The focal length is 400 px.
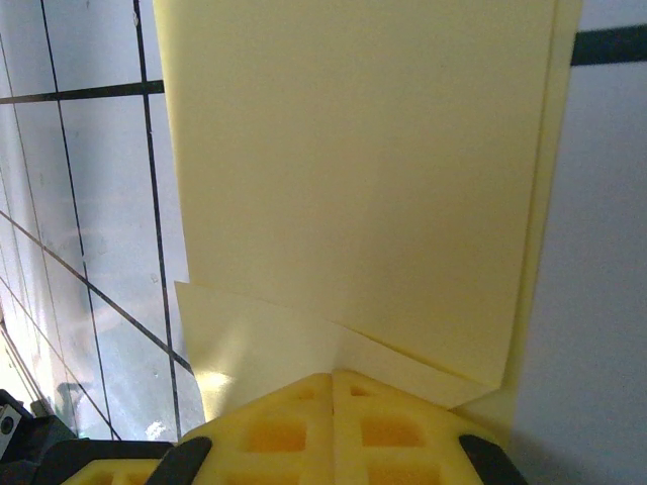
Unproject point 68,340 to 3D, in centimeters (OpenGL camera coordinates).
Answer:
(-18.9, -6.9, -29.3)

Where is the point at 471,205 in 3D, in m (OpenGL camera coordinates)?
(0.024, 0.007, -0.064)

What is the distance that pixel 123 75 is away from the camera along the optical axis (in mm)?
141

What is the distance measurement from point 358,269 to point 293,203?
0.023 m

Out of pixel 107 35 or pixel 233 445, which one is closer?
pixel 233 445

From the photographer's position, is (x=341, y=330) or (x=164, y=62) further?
(x=164, y=62)

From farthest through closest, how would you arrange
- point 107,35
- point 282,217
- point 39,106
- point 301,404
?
point 39,106, point 107,35, point 282,217, point 301,404

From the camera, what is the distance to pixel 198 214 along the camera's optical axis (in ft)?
0.401

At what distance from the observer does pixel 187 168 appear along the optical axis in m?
0.121

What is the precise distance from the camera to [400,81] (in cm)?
6.8

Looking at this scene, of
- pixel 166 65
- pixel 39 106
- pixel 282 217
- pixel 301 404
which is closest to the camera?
pixel 301 404

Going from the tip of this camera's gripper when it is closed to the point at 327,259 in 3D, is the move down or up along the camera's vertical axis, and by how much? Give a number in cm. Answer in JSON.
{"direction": "up", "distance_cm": 3.2}

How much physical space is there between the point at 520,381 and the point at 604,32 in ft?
0.165

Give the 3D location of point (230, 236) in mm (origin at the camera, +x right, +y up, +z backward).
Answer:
(-26, 3, -113)

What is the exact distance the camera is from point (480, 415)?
70mm

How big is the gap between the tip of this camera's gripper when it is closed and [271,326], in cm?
2.6

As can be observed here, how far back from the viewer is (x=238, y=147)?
10.2cm

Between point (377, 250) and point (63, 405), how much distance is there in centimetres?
40.8

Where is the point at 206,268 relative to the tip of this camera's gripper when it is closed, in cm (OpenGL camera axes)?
(-3.9, 2.8, -3.2)

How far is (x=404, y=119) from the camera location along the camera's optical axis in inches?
2.71

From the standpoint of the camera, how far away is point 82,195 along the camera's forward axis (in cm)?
20.1

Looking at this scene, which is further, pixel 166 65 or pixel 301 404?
pixel 166 65

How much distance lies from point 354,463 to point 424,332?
2.8cm

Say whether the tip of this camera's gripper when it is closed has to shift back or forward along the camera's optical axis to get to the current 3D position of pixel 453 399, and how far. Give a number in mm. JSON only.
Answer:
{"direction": "back", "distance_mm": 20}

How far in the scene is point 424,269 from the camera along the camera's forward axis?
7.2 cm

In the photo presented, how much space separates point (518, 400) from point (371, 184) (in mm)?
45
